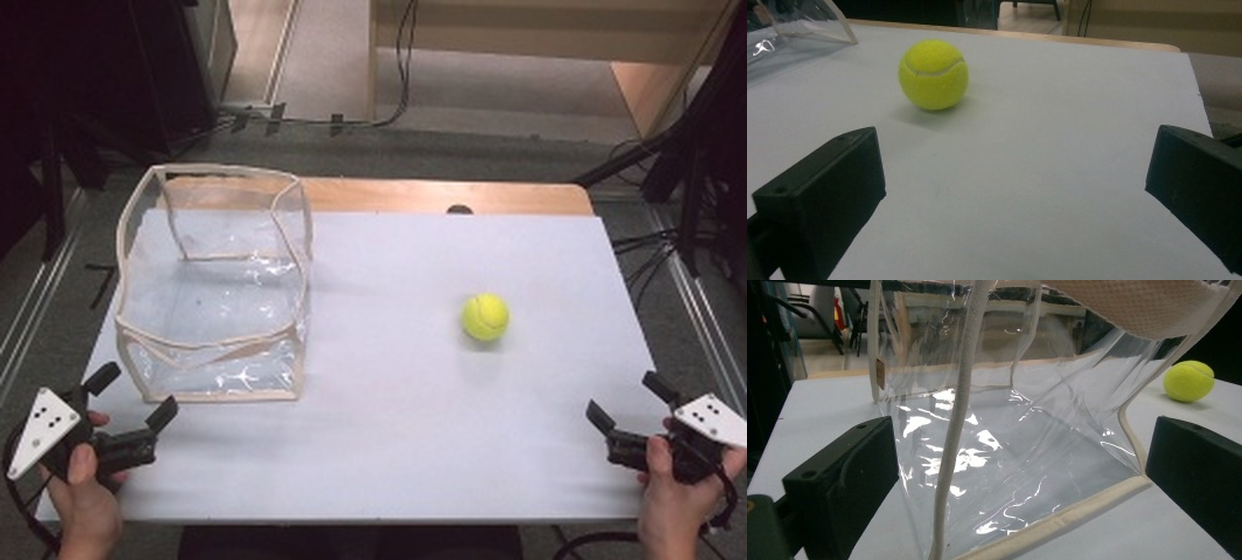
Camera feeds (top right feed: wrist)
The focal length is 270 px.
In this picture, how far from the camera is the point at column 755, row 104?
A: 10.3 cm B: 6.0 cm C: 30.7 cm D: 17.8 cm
C

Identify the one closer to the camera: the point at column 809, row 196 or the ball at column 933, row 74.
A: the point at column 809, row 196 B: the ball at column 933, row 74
A

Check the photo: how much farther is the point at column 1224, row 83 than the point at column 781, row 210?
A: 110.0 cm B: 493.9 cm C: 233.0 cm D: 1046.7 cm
A

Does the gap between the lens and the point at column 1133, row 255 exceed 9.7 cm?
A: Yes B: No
A

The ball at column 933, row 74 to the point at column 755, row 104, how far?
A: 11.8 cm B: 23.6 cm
B

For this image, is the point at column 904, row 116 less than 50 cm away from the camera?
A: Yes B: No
A

